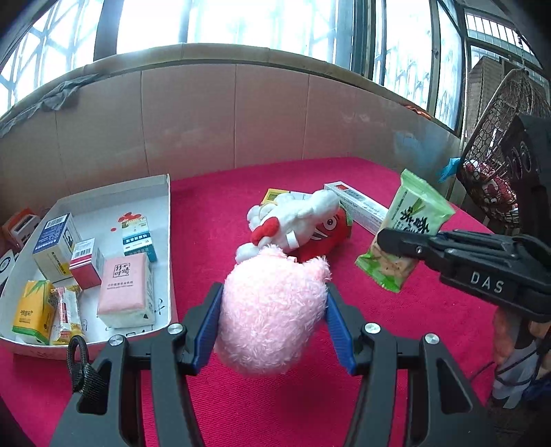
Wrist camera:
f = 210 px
Operator: How much farther into the scene does the surface at (317, 124) lie than the surface at (257, 348)? Report lengths in mm.
Robot: Behind the surface at (257, 348), at a greater camera distance, sits the surface at (317, 124), by 441 mm.
Operator: I need to know which of the surface at (219, 362) and the surface at (153, 270) is farther from the camera.
Robot: As for the surface at (219, 362) and the surface at (153, 270), the farther away is the surface at (153, 270).
Operator: Where along the depth axis is the surface at (146, 74), counting from the camera? Report lengths in mm.
Robot: Measured from the camera, the surface at (146, 74) is 264 mm away.
Operator: What is the depth value of the surface at (293, 386)? Report lengths in mm.
Robot: From where the picture was taken, the surface at (293, 386) is about 126 mm away.
Operator: Could you work out the distance between the surface at (219, 362) and the surface at (257, 348)? Report lengths in mm.
Robot: The direct distance between the surface at (219, 362) and the surface at (257, 348) works out to 81 mm.
Operator: The surface at (134, 251): less than 97 mm from camera?
Robot: no
